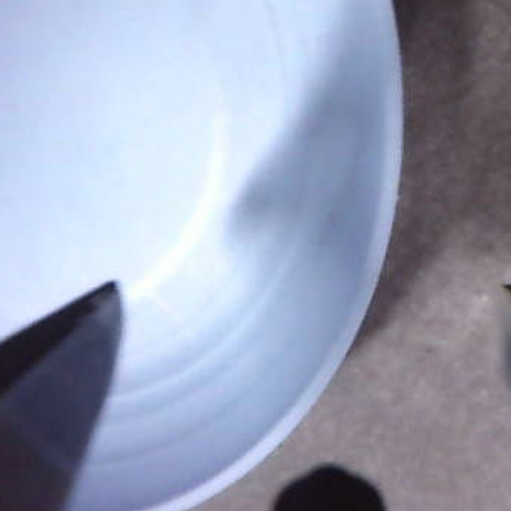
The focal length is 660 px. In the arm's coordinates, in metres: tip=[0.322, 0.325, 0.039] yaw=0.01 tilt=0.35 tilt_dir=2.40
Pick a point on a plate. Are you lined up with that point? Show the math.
Plate: pixel (121, 56)
Spot straight below the gripper: (321, 297)
Error right in the picture ~ -0.053 m
Error up in the picture ~ 0.049 m
Picture right, in the arm's axes = (cos(yaw), sin(yaw)) = (cos(0.01), sin(0.01)) = (1.000, 0.010)
Picture up, in the arm's axes = (-sin(yaw), cos(yaw)) = (-0.010, 1.000)
Move = error right * picture right + error up * picture up = -0.053 * (1.000, 0.010) + 0.049 * (-0.010, 1.000) = (-0.053, 0.048) m
Target = tip + move = (0.322, 0.325) + (-0.053, 0.048) = (0.269, 0.373) m
Length of the move = sqrt((-0.053)**2 + 0.048**2) = 0.072 m
Lined up (within 0.02 m)? 0.072 >= 0.02, so no
